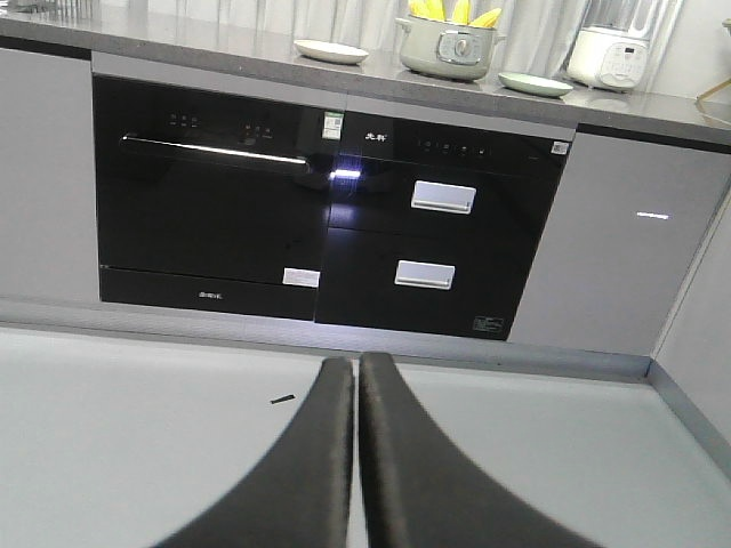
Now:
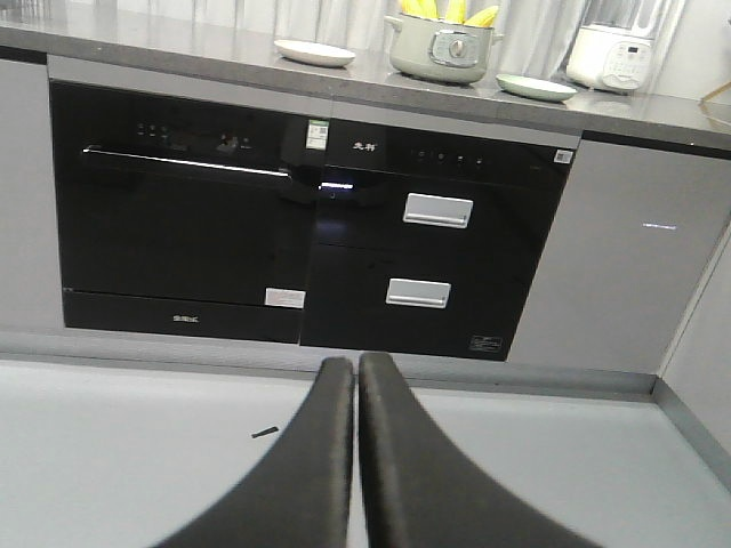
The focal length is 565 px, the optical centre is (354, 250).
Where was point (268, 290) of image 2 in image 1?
[286, 270]
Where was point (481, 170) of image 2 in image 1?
[483, 160]
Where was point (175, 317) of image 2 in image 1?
[200, 294]
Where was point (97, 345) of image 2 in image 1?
[129, 319]
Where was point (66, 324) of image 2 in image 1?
[102, 299]
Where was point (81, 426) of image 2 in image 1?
[116, 390]
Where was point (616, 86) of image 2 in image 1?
[613, 84]
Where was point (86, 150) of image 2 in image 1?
[124, 137]
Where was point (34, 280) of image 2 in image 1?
[74, 257]
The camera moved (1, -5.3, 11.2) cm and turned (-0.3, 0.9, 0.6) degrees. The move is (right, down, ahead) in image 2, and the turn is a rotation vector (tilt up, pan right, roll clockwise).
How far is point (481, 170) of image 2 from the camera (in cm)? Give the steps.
Match in image 1: (483, 160)
Lens distortion: small
With the camera's turn undone = (483, 160) rotated by (0.3, -0.9, -0.6) degrees = (473, 156)
Shift in y = 156 - 170 = -14 px
Pixels from centre = 156 - 250 = -94 px
Depth = (focal length * move down - pixels from centre * move ahead) / shift = (565 * (-5.3) - (-94) * 11.2) / (-14) = (-2994.5 - (-1052.8)) / (-14) = -1941.7 / (-14) = 138.7 cm
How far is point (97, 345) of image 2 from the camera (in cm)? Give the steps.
Match in image 1: (129, 319)
Lens distortion: small
With the camera's turn undone = (129, 319) rotated by (0.3, -0.9, -0.6) degrees = (120, 319)
Shift in y = 319 - 345 = -26 px
Pixels from centre = 319 - 250 = 69 px
Depth = (focal length * move down - pixels from centre * move ahead) / shift = (565 * (-5.3) - 69 * 11.2) / (-26) = (-2994.5 - 772.8) / (-26) = -3767.3 / (-26) = 144.9 cm
